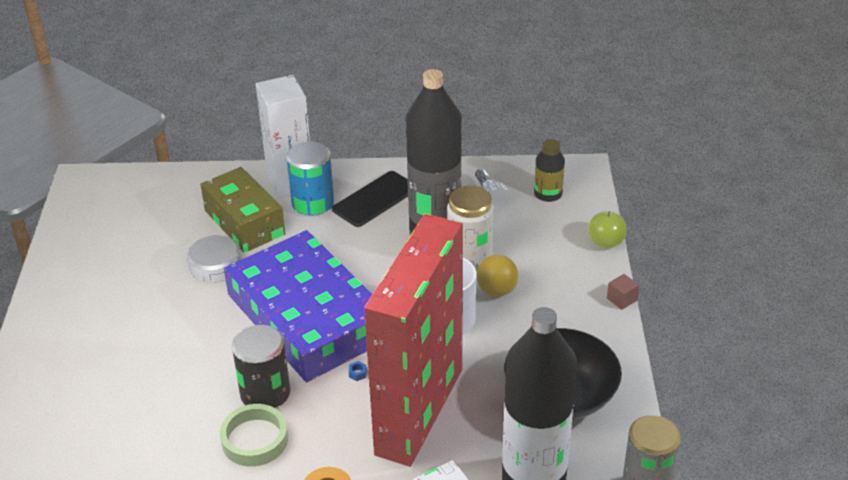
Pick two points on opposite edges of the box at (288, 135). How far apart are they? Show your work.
Actual span: about 7.8 cm
Edges: (263, 139), (308, 133)
Span in the image = sqrt((308 - 263)^2 + (139 - 133)^2) = 45 px
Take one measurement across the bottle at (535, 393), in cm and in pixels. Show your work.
Actual span: about 8.5 cm
Edges: (505, 392), (573, 395)
Span in the image = sqrt((573 - 505)^2 + (395 - 392)^2) = 68 px
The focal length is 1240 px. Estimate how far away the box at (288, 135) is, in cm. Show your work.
Distance = focal length * actual span / span in the image = 1240 * 7.8 / 45 = 214.9 cm
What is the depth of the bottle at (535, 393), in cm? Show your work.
Distance = focal length * actual span / span in the image = 1240 * 8.5 / 68 = 155.0 cm
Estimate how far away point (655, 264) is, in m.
2.999
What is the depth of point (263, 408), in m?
1.772
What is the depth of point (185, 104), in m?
3.546
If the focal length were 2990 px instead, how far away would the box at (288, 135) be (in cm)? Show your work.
Distance = focal length * actual span / span in the image = 2990 * 7.8 / 45 = 518.3 cm
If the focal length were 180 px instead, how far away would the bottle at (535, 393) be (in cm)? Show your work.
Distance = focal length * actual span / span in the image = 180 * 8.5 / 68 = 22.5 cm
